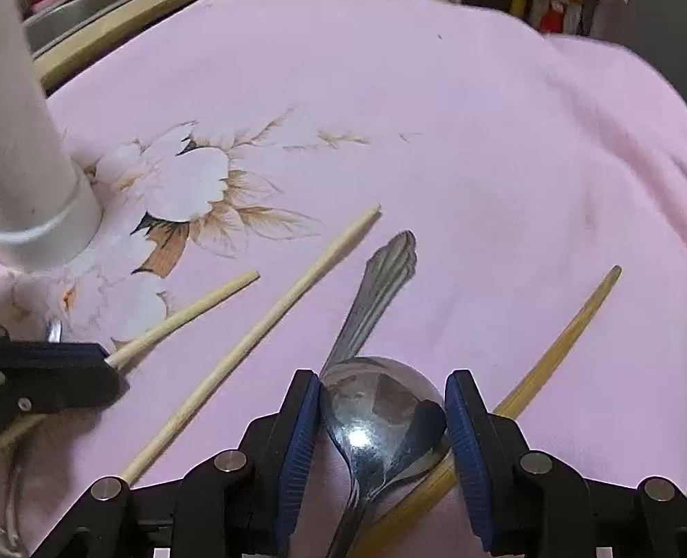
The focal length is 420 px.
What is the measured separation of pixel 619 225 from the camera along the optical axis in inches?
6.45

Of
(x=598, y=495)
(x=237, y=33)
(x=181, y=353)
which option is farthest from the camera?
(x=237, y=33)

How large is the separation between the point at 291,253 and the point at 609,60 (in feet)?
0.887

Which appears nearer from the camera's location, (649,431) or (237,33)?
(649,431)

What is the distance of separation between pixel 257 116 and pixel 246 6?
0.658 ft

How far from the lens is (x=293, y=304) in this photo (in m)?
0.158

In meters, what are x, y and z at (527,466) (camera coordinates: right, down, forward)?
(0.037, 0.038, 0.074)

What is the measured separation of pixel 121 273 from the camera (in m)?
0.169

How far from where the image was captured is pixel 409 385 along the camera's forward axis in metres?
0.123

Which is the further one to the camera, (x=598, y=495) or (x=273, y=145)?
(x=273, y=145)

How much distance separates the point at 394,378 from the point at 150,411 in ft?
0.288

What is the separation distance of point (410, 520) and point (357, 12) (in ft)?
1.166

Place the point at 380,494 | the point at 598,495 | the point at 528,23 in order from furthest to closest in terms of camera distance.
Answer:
the point at 528,23, the point at 380,494, the point at 598,495

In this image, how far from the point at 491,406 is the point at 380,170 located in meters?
0.119

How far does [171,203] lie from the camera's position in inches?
7.47

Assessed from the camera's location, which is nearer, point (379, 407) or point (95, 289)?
point (379, 407)

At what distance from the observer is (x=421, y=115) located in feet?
0.715

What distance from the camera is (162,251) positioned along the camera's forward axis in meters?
0.176

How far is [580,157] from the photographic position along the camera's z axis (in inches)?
7.49

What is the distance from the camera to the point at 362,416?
0.378 ft

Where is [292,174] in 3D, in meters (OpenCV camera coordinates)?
(-0.025, -0.050, 0.198)

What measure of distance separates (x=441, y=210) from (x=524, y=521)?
137 millimetres

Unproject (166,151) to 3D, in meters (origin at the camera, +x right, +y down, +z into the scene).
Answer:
(-0.100, -0.070, 0.214)
